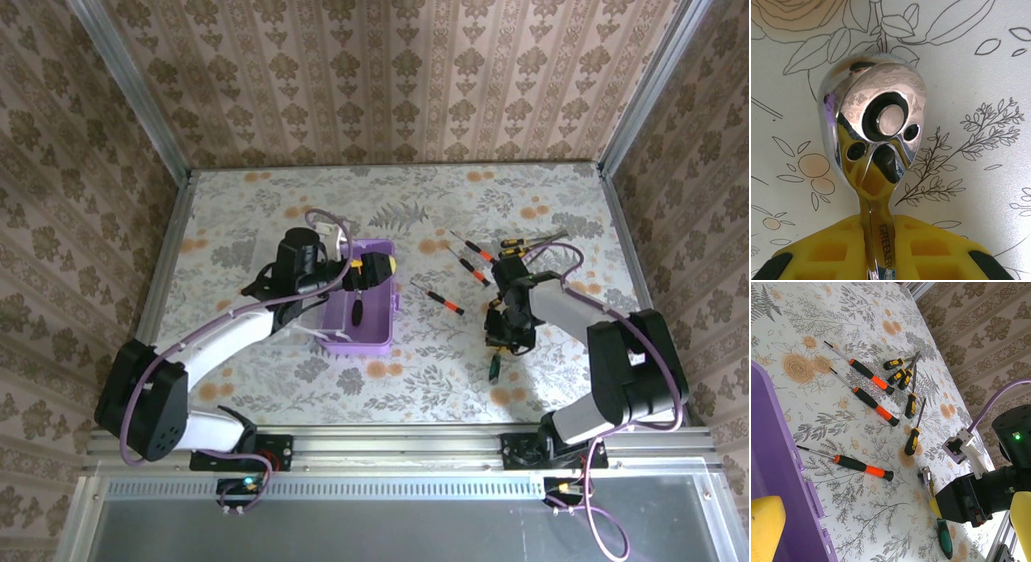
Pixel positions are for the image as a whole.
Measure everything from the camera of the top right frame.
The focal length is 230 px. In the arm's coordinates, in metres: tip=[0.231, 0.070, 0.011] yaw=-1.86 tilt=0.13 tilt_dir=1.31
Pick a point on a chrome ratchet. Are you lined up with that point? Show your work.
Chrome ratchet: pixel (872, 128)
Spot straight below the gripper: (879, 226)
Offset right in the image: about 0.000 m
Offset up in the image: about 0.049 m
Image right, in the arm's axes = (cos(yaw), sin(yaw)) = (cos(-1.86), sin(-1.86)) = (-0.285, -0.958)
Image up, in the arm's axes = (-sin(yaw), cos(yaw)) = (0.958, -0.285)
Move = offset right * image right + offset up * image up = 0.000 * (-0.285, -0.958) + 0.049 * (0.958, -0.285) = (0.047, -0.014) m
Goal = tip + move = (0.231, 0.070) + (0.047, -0.014) = (0.278, 0.056) m
Length of the move = sqrt(0.047^2 + (-0.014)^2) = 0.049 m
Lined up (within 0.02 m)? 0.049 >= 0.02, so no
